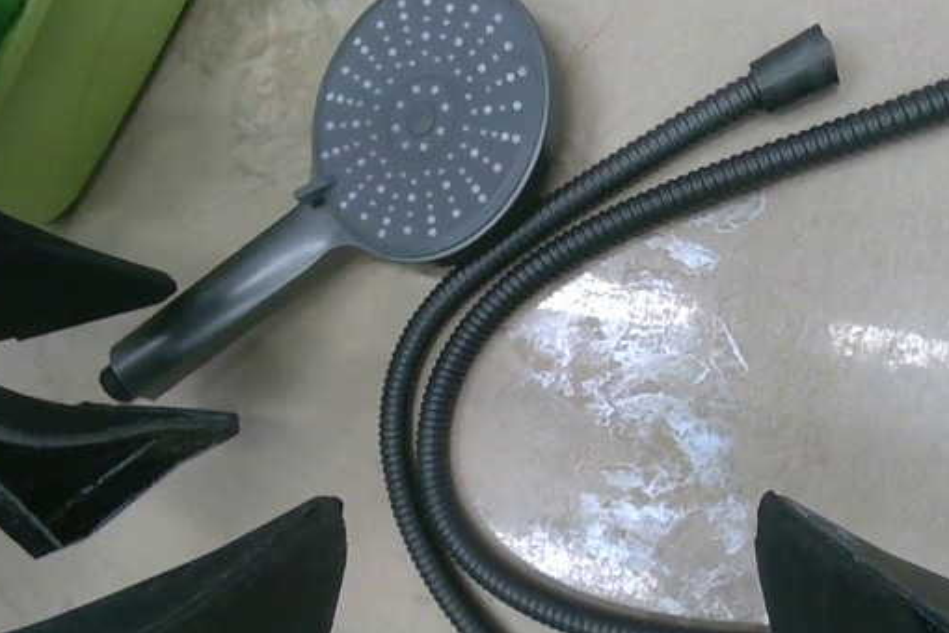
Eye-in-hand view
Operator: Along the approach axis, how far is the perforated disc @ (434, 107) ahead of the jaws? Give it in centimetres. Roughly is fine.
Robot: 21 centimetres
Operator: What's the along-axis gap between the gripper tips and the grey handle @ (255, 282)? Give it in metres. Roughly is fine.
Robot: 0.18 metres
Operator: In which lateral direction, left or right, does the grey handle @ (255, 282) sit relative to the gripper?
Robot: left
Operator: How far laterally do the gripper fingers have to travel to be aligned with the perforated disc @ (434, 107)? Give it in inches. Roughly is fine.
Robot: 2 inches left
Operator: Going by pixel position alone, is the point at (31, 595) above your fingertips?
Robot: no
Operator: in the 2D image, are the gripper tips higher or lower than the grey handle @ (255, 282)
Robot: lower
